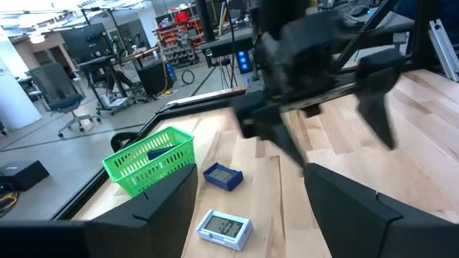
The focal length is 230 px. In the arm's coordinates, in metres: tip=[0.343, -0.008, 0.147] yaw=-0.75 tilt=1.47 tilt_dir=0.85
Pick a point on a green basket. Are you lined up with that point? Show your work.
Green basket: pixel (136, 172)
Going straight down, the gripper lands: below the image
Offset right in the image ≈ -0.199 m
Offset up in the image ≈ 0.215 m
Image right, in the arm's axes = (cos(yaw), sin(yaw)) = (cos(-0.75), sin(-0.75)) = (0.732, -0.682)
Image up, in the arm's axes = (-sin(yaw), cos(yaw)) = (0.682, 0.732)
Move = offset right × image right + offset up × image up = -0.199 × (0.732, -0.682) + 0.215 × (0.682, 0.732) = (0.001, 0.293) m
Target = tip + move = (0.343, -0.008) + (0.001, 0.293) = (0.344, 0.285) m
Length of the move = √(0.001² + 0.293²) = 0.293 m
Lined up (within 0.02 m)? 0.293 ≥ 0.02, so no
